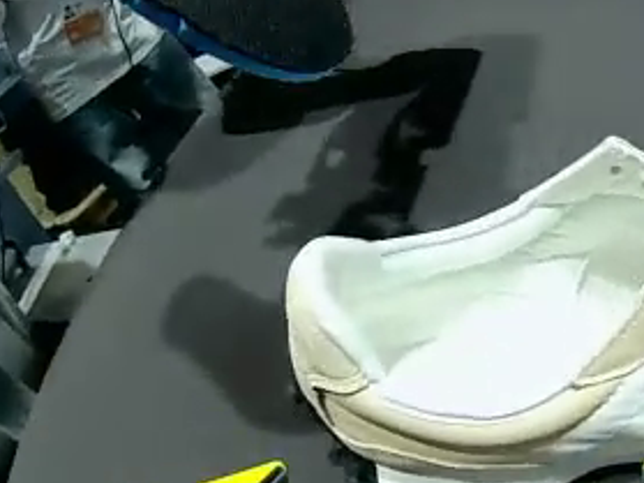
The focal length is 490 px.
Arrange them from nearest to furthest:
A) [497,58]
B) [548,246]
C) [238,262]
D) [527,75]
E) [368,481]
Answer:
[548,246]
[368,481]
[238,262]
[527,75]
[497,58]

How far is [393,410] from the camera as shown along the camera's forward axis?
13.6cm

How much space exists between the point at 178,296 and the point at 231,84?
0.360m

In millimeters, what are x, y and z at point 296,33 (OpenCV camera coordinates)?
(-10, -55, 124)

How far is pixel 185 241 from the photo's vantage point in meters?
0.393

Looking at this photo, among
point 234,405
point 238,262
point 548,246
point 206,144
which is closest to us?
point 548,246

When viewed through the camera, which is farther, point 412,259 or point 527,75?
point 527,75

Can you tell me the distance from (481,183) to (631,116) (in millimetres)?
149

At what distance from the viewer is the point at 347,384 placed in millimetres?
138

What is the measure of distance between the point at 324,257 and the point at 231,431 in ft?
0.501

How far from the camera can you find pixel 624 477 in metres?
0.162

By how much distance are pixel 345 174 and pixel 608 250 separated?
240 millimetres

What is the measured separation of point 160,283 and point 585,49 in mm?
457

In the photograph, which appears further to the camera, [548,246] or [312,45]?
[548,246]

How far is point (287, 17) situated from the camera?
12.3cm

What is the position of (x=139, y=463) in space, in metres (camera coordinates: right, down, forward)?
(-0.117, 0.124, 0.258)

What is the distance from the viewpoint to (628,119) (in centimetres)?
32.9

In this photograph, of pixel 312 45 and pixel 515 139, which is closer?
pixel 312 45

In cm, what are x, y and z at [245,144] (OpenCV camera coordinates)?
(-7.8, -9.5, 47.5)

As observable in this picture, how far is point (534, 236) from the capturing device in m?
0.171

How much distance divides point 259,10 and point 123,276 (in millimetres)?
326

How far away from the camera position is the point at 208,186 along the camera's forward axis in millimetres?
441

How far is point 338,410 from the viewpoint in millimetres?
151
